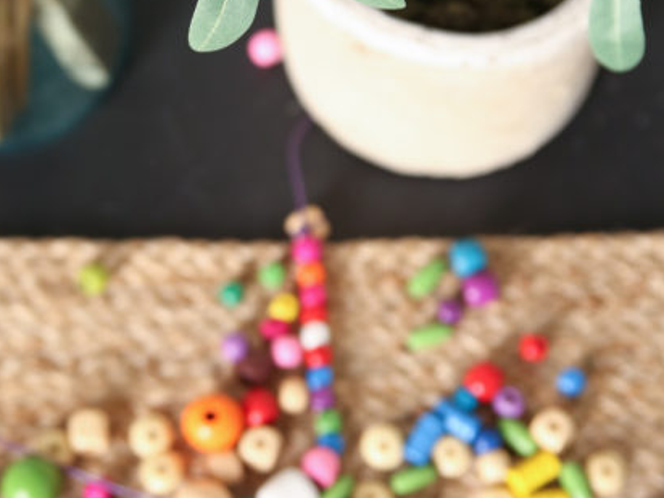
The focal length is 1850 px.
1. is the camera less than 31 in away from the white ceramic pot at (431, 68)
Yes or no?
yes
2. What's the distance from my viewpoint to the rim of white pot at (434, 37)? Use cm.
The depth is 57.5 cm.
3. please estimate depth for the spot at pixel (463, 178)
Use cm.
That's 67.3 cm.
